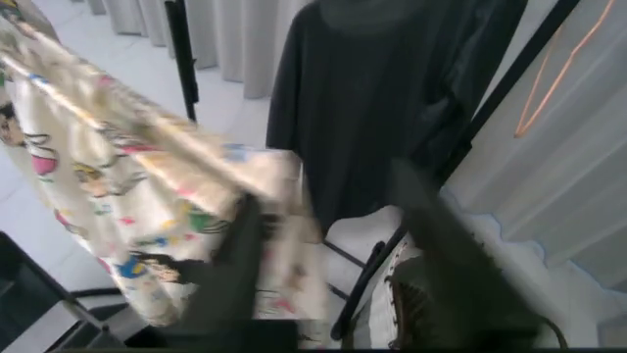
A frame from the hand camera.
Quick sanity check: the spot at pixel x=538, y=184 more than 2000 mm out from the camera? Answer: no
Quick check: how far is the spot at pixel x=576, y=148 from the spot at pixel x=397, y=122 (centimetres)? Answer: They're about 79.9 cm apart.
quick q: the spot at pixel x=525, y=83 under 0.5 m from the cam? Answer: no
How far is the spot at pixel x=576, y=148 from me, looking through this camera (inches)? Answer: 40.5 in, roughly.
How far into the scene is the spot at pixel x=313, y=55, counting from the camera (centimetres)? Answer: Roughly 47.7 cm from the viewpoint.
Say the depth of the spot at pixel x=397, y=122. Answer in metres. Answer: Roughly 0.649 m from the viewpoint.
